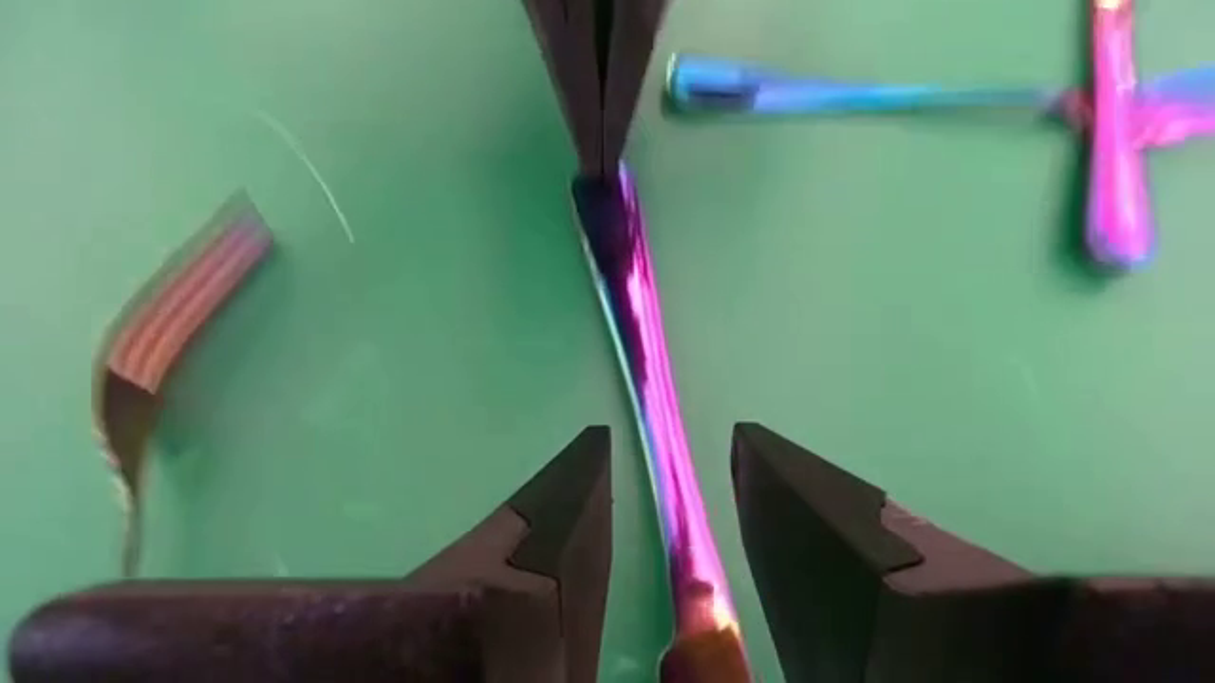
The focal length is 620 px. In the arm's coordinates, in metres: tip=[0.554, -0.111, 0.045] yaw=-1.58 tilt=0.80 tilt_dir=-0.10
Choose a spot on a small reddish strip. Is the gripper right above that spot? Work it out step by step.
Small reddish strip: pixel (175, 313)
Going straight down, the gripper lands at: (638, 494)
Offset right in the image ~ -0.113 m
Offset up in the image ~ 0.039 m
Image right, in the arm's axes = (cos(yaw), sin(yaw)) = (cos(-1.58), sin(-1.58)) = (-0.009, -1.000)
Image up, in the arm's axes = (-sin(yaw), cos(yaw)) = (1.000, -0.009)
Move = offset right * image right + offset up * image up = -0.113 * (-0.009, -1.000) + 0.039 * (1.000, -0.009) = (0.040, 0.113) m
Target = tip + move = (0.554, -0.111) + (0.040, 0.113) = (0.594, 0.002) m
Distance to move = sqrt(0.040**2 + 0.113**2) = 0.120 m
Lined up (within 0.02 m)? 0.120 >= 0.02, so no
